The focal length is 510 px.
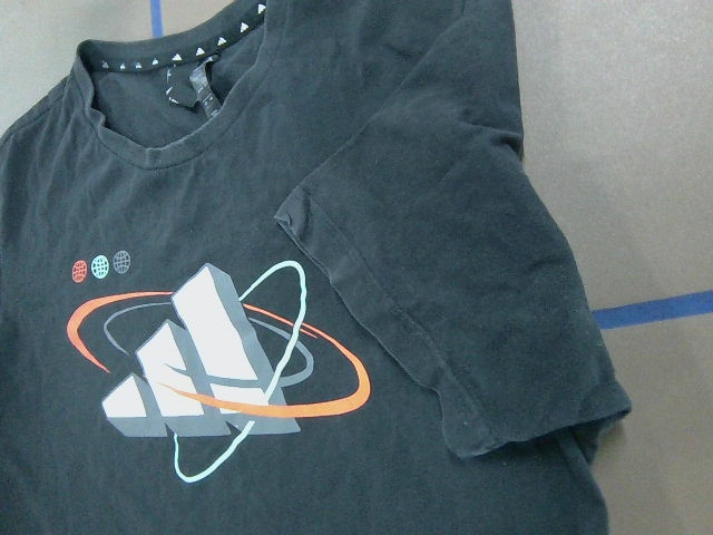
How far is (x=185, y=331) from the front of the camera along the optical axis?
1.169ft

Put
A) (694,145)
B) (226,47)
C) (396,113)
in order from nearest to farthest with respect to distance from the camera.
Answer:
1. (694,145)
2. (396,113)
3. (226,47)

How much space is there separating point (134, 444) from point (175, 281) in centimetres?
11.9

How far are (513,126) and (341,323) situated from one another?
144 millimetres

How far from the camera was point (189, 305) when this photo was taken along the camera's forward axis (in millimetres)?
357

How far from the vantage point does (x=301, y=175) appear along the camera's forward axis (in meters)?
0.325

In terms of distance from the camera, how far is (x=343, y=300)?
290 mm

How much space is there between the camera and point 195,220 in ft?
1.182

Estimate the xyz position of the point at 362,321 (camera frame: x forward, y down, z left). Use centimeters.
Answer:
(28.2, 3.1, -0.3)

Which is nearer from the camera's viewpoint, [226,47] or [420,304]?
[420,304]

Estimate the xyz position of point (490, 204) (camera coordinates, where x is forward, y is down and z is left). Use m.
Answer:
(0.254, -0.030, -0.065)

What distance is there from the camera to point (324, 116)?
32.4cm

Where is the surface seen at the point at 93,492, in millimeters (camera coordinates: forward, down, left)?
(375, 165, 193)

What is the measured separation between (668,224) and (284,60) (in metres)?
0.247

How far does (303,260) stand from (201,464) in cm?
15.2

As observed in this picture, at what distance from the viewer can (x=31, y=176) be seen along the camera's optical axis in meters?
0.442

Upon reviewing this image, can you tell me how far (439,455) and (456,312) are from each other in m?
0.078

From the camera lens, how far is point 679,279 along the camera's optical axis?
0.239 metres

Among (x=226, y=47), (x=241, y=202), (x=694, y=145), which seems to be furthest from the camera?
(x=226, y=47)

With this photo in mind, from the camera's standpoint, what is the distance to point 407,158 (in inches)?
11.31

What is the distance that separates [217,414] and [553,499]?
209mm

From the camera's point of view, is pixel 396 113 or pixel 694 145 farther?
pixel 396 113
